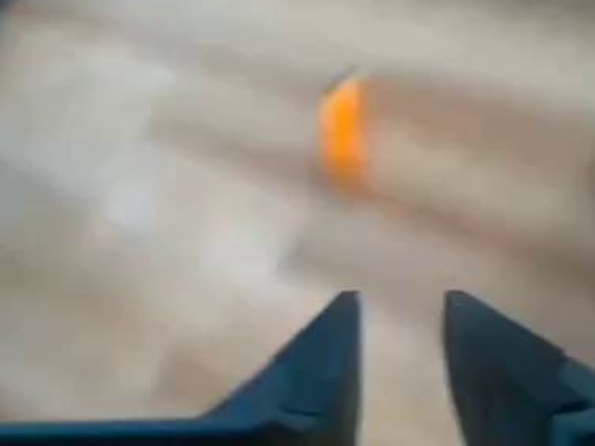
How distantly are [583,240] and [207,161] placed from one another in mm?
197

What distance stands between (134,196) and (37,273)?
0.261ft

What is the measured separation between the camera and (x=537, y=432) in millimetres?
60

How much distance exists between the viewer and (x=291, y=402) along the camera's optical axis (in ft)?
0.20

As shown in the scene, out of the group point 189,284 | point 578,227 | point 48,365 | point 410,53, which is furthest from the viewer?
point 48,365

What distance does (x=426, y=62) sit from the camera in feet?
0.82

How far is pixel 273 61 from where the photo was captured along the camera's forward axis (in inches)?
11.21

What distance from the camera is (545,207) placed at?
21.8 cm

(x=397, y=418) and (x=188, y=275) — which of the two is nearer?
(x=397, y=418)

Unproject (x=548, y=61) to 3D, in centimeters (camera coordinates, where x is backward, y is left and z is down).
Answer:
(-22.6, -11.7, -7.6)

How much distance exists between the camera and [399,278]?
240mm

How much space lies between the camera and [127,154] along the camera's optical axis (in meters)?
0.32

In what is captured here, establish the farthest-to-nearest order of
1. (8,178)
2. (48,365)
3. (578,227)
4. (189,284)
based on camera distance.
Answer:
1. (8,178)
2. (48,365)
3. (189,284)
4. (578,227)

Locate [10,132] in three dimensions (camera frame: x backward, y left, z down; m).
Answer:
(-0.355, 0.183, -0.058)

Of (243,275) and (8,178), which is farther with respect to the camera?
(8,178)

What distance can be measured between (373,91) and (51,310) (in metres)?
0.23

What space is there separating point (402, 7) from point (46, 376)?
286 millimetres

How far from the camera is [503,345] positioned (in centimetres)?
7.5

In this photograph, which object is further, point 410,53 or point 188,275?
point 188,275

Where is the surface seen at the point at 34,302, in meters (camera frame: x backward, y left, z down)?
(-0.326, 0.155, 0.047)

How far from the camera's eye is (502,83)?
233mm

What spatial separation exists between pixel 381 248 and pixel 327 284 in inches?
1.28

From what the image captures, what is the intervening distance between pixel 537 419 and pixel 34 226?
1.097 feet
